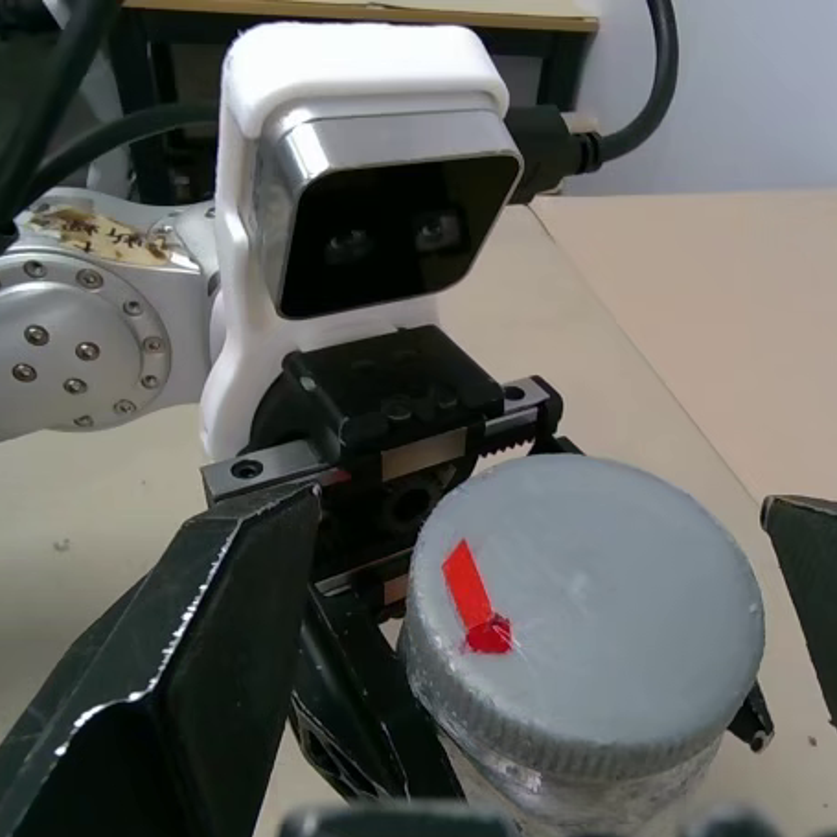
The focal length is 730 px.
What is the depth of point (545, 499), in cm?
10.5
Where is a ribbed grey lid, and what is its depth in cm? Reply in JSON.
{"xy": [628, 593], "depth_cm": 9.4}
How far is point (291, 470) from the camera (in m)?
0.139
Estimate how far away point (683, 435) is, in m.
0.430
